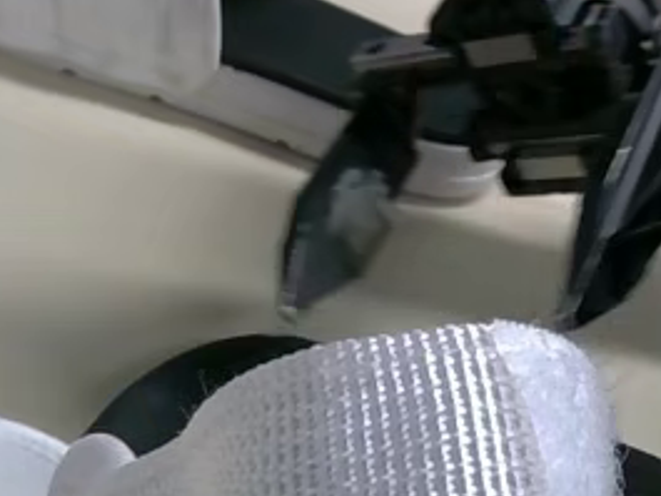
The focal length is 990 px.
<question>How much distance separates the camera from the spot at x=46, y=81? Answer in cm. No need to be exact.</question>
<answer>The spot at x=46, y=81 appears at a camera distance of 38 centimeters.</answer>
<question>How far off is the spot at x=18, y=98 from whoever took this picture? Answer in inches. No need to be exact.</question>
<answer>The spot at x=18, y=98 sits 15 inches from the camera.</answer>
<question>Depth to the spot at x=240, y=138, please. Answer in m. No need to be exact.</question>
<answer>Seen from the camera, the spot at x=240, y=138 lies at a depth of 0.38 meters.</answer>
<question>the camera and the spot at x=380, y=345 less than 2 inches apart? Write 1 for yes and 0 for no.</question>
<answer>0</answer>
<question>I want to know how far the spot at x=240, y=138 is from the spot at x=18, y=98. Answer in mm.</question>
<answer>The straight-line distance between the spot at x=240, y=138 and the spot at x=18, y=98 is 77 millimeters.</answer>
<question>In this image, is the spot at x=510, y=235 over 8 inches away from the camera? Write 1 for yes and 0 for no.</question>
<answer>1</answer>
